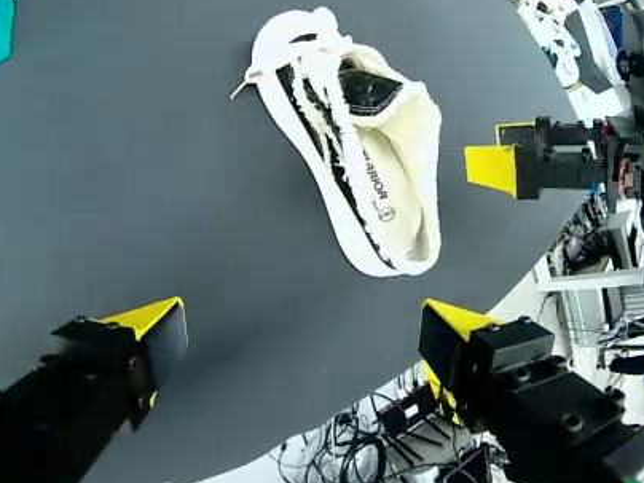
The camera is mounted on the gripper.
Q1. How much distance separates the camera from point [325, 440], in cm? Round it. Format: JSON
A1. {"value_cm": 93}

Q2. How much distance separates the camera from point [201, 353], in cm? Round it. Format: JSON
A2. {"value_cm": 25}

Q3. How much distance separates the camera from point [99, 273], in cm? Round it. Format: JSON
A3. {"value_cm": 23}

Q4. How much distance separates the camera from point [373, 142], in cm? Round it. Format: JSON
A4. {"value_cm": 28}

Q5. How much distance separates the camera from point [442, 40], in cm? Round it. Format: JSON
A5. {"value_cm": 38}

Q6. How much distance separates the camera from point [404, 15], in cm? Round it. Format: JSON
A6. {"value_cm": 36}

